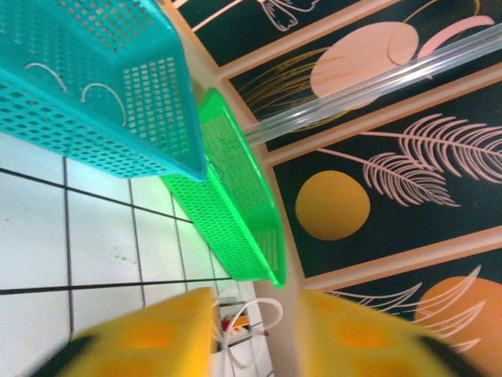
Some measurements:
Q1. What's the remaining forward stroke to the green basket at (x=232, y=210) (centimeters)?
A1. approx. 34.4 centimeters

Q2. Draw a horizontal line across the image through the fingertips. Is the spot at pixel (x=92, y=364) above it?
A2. no

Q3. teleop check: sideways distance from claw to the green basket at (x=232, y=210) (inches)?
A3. 1.2 inches left

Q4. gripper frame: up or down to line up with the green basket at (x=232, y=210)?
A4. down

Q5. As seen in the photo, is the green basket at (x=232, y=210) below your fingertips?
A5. no

